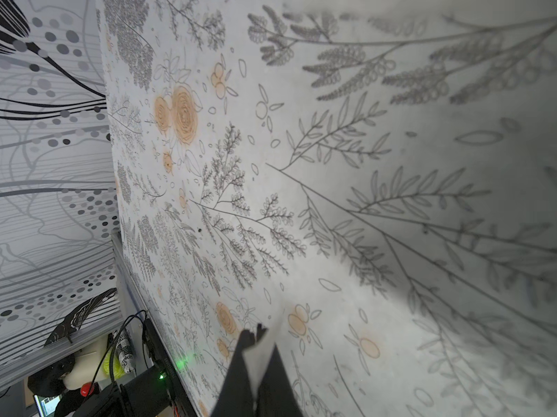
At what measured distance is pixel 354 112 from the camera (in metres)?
0.09

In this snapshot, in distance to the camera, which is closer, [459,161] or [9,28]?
[459,161]

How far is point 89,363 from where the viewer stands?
0.59 meters

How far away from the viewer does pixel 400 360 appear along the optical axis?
10.0 centimetres

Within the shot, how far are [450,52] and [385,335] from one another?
9.4 cm

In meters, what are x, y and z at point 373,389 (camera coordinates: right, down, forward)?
(0.042, 0.077, 0.112)

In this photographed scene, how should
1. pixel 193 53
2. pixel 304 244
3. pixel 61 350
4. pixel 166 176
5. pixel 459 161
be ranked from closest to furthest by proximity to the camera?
pixel 459 161, pixel 304 244, pixel 193 53, pixel 166 176, pixel 61 350

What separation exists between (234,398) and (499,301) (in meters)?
0.08

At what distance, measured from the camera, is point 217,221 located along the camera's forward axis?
17.3 centimetres

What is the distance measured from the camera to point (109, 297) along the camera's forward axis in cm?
59.9

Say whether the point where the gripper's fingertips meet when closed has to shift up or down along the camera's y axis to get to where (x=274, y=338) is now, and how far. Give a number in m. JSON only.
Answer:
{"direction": "down", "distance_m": 0.030}

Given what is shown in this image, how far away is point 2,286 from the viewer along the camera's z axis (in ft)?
1.31

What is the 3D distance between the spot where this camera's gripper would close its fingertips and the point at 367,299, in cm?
4.9

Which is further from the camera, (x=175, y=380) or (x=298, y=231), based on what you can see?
(x=175, y=380)

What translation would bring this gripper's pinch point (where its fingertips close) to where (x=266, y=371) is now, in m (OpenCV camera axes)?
(0.005, -0.005, -0.024)

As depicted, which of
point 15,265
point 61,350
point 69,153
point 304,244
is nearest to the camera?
point 304,244

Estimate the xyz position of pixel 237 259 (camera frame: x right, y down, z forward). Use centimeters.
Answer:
(-3.0, 3.4, 16.5)

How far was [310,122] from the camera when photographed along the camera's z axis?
4.05 inches

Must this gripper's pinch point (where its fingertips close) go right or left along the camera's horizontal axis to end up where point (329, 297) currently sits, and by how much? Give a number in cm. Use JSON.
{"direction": "right", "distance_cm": 3.3}

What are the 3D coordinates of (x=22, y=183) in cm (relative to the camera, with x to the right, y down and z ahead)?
(-42.2, -3.9, 34.3)

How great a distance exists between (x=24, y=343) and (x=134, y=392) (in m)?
0.40

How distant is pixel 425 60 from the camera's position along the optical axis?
7.3cm

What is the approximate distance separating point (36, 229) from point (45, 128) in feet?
0.62

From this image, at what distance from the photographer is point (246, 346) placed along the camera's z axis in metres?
0.08

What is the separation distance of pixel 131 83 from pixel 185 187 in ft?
0.42

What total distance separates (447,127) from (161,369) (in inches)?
18.28

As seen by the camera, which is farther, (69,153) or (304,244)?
(69,153)
